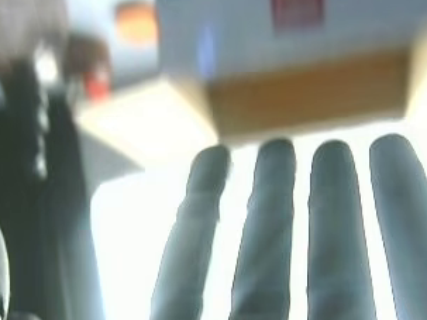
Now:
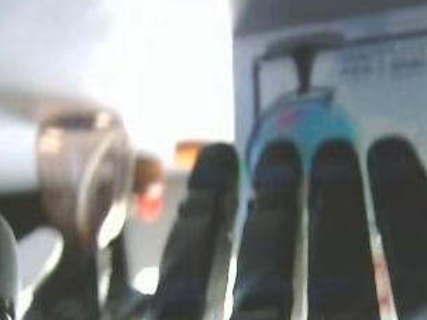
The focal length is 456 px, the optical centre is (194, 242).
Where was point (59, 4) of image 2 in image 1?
out of view
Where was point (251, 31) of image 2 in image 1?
out of view
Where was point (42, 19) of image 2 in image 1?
out of view
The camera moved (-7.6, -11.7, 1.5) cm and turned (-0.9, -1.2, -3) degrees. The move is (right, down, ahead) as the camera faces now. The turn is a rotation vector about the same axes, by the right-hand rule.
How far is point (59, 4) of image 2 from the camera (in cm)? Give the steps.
Match in image 1: out of view, so can't triangulate
Estimated depth: about 23.4 cm
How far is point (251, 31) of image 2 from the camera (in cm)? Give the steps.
Match in image 1: out of view, so can't triangulate
Estimated depth: about 26.5 cm
